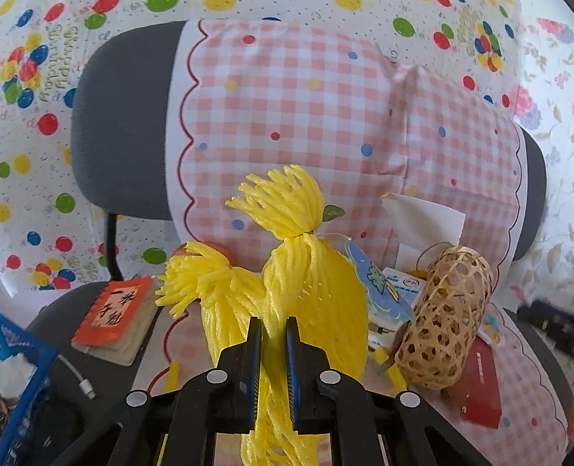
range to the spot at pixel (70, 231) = 405 millimeters
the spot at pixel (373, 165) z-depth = 284 millimeters
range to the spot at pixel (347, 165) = 278 millimeters
